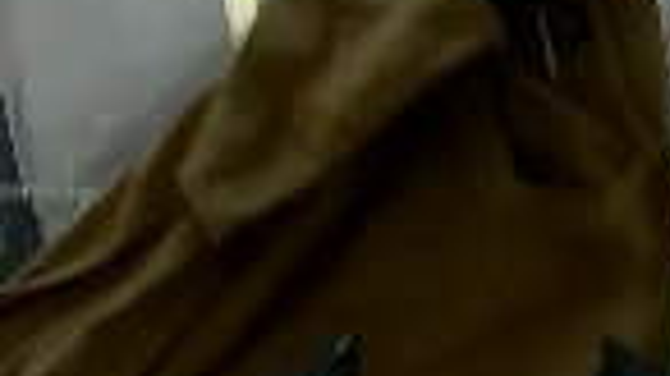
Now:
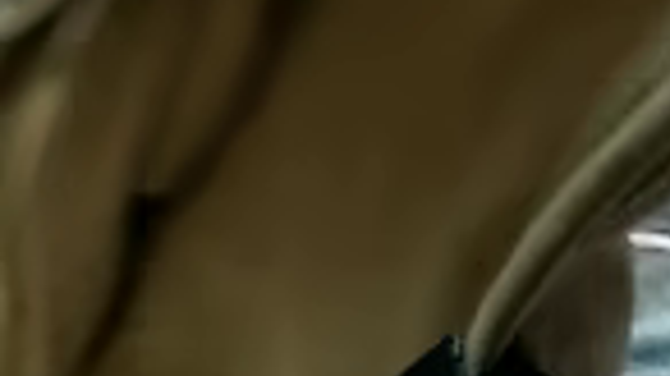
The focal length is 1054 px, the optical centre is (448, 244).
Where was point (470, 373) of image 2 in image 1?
on the gripper
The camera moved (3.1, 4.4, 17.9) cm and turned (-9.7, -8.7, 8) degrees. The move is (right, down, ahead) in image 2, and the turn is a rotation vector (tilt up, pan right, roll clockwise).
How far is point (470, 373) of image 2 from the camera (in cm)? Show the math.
Same point in image 1: it moves with the camera, so can't triangulate
Depth ≈ 14.8 cm
